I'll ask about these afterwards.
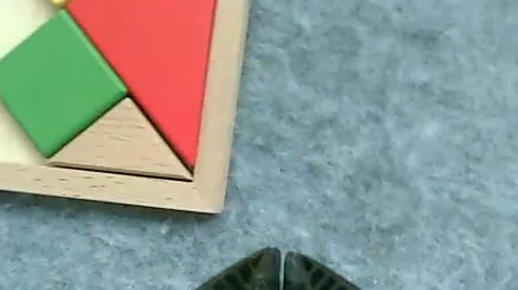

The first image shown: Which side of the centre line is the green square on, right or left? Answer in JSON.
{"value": "left"}

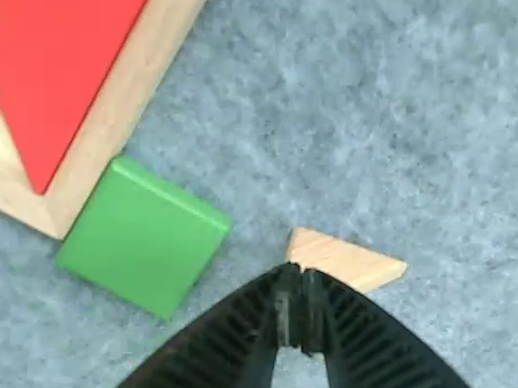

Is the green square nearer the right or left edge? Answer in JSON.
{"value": "left"}

